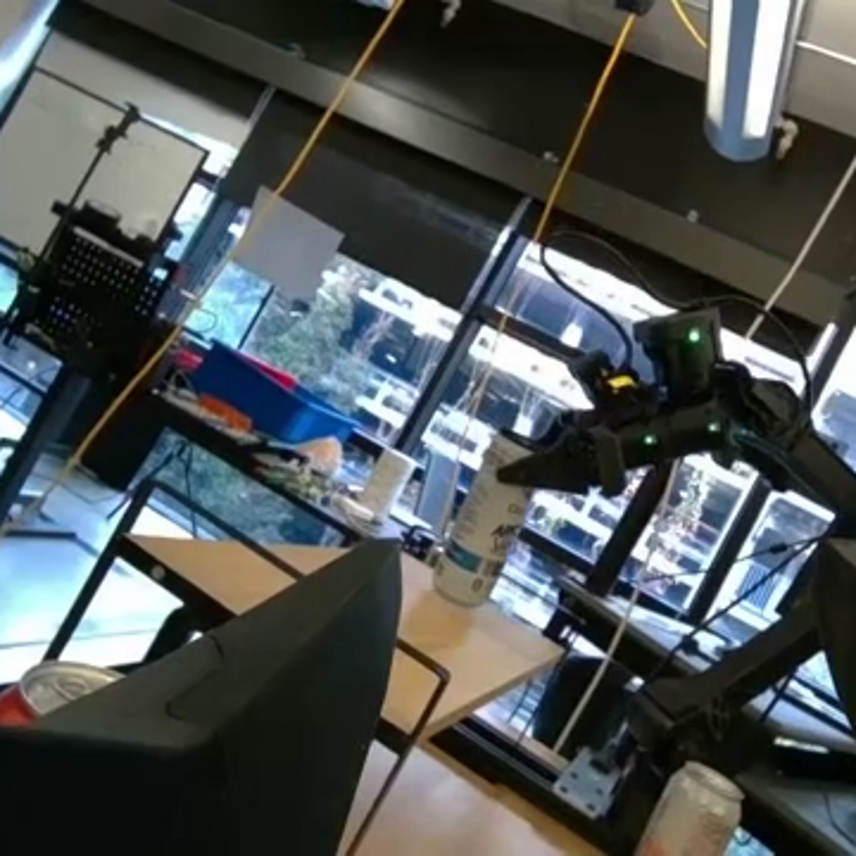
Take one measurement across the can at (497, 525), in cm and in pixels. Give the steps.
True size ≈ 5.5 cm
Endpoints: (462, 509), (518, 535)
Apparent size = √((518 − 462)² + (535 − 509)²) = 62 px
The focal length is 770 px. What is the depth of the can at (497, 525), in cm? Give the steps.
Depth = focal length × true size ÷ apparent size = 770 × 5.5 ÷ 62 = 68.3 cm
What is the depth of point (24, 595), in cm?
243.1
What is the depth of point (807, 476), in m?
0.74
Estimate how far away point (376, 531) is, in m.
2.21
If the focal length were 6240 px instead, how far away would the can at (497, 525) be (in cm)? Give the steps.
Depth = focal length × true size ÷ apparent size = 6240 × 5.5 ÷ 62 = 553.5 cm
